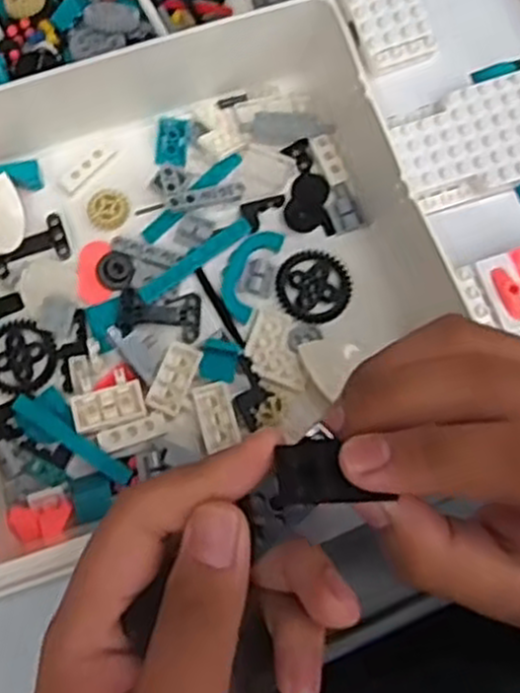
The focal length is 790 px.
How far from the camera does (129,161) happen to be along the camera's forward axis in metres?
0.40

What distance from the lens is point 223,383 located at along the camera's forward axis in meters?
0.37

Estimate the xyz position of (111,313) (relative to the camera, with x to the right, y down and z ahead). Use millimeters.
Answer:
(-72, -17, 373)

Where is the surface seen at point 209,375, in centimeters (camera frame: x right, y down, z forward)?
(-2.5, 1.2, 36.6)

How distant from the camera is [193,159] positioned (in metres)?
0.39

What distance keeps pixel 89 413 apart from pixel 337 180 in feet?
0.55

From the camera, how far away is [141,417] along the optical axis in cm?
35.9

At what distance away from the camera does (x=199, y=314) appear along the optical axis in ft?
1.24

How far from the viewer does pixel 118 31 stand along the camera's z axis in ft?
1.26

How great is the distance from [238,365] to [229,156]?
105 millimetres

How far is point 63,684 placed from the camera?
218 mm

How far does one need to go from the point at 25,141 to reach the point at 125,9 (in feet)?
0.28

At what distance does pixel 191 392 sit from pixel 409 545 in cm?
15.6

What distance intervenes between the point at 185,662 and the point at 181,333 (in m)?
0.18

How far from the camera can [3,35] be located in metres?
0.38

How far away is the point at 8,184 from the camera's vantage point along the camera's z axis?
369 mm

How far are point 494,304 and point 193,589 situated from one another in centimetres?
17.9

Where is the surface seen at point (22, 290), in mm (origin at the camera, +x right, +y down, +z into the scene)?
(-116, -28, 370)

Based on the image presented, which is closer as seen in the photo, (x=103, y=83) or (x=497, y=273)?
(x=497, y=273)
